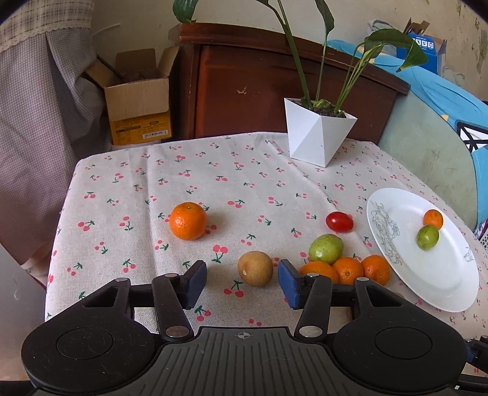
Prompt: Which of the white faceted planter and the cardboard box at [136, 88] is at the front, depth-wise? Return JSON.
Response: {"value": "white faceted planter"}

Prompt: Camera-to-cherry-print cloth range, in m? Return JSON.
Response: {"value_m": 0.245}

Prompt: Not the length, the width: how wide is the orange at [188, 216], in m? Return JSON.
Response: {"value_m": 0.030}

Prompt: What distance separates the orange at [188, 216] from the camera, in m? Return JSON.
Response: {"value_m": 0.175}

